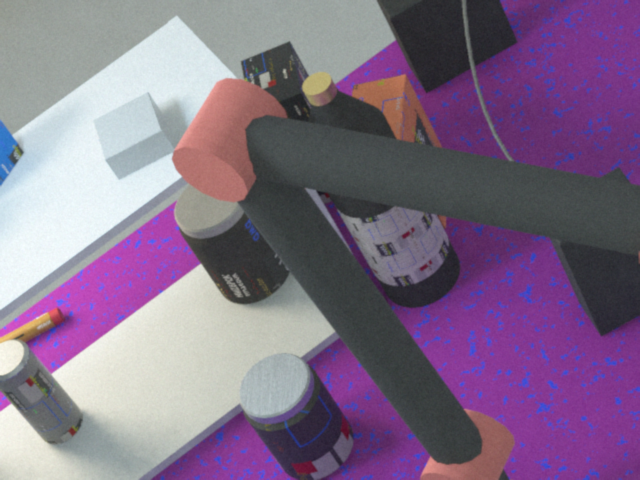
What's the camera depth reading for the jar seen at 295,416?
roughly 6.0 feet
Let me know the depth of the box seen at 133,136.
roughly 5.9 feet
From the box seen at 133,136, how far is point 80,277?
roughly 1.5 feet
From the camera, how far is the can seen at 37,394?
roughly 6.5 feet
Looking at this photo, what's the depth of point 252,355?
roughly 6.6 feet
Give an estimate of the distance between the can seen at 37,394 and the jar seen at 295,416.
roughly 1.1 feet
